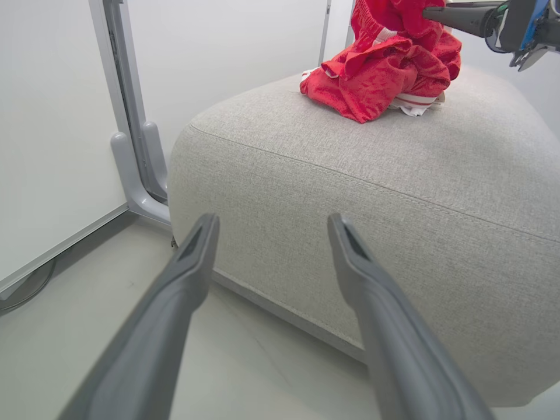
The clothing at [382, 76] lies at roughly 33 cm from the camera.
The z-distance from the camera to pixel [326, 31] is 128 cm.
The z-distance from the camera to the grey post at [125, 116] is 59 cm.
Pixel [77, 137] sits 51 cm from the camera.
